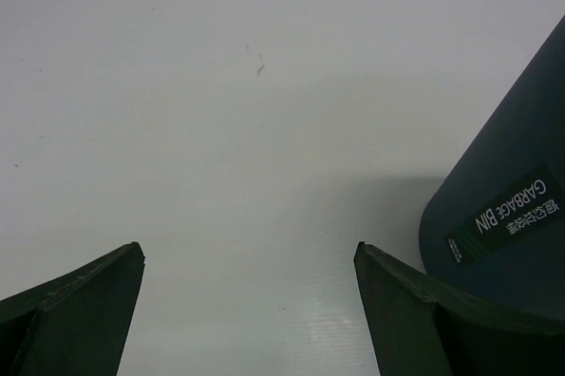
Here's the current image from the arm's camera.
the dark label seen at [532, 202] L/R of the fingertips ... right
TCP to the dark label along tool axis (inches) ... 1.3
